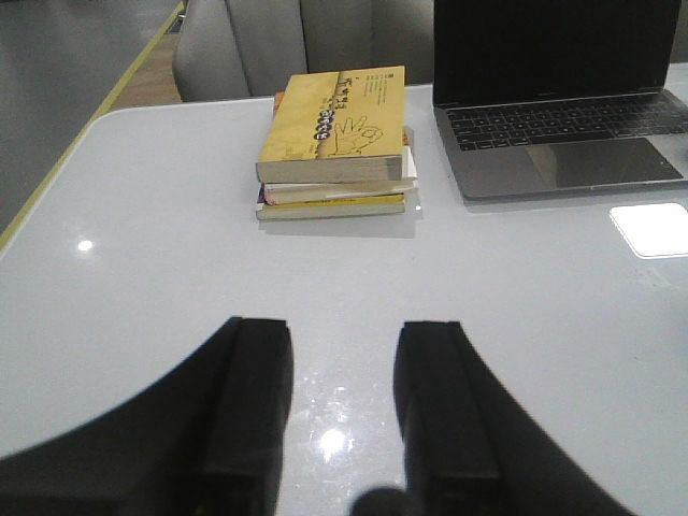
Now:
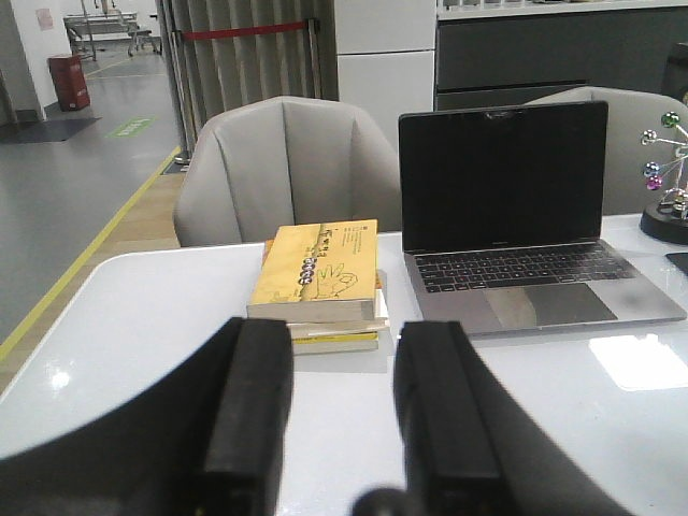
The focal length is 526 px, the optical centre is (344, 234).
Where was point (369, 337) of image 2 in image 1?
[394, 199]
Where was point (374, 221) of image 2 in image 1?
[401, 68]
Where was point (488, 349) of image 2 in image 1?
[529, 212]
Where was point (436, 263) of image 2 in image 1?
[472, 118]
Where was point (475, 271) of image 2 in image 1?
[517, 126]
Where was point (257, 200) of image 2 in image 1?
[266, 51]
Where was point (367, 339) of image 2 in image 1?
[392, 201]
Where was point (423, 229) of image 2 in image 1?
[457, 79]
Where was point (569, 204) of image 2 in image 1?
[633, 45]
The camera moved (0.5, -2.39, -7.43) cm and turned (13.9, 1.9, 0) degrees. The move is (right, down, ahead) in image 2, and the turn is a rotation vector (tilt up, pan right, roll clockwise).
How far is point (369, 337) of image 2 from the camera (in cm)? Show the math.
Match in image 1: (394, 199)
Lens distortion: small
Without the rotation = (394, 199) rotated by (-13.9, -1.9, 0) degrees = (377, 328)
Parallax in y = 328 - 337 = -9 px, too small to triangulate
Depth by eye ~ 60.2 cm
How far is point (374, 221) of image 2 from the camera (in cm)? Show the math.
Match in image 1: (401, 68)
Lens distortion: small
Without the rotation = (401, 68) rotated by (-13.9, -1.9, 0) degrees = (381, 201)
Parallax in y = 201 - 221 = -20 px
Pixels from centre = 201 - 234 = -33 px
Depth = (focal length * move down - pixels from centre * move ahead) / parallax = (526 * (-2.39) - (-33) * (-7.43)) / (-20) = (-1257.14 - 245.19) / (-20) = -1502.33 / (-20) = 75.1 cm
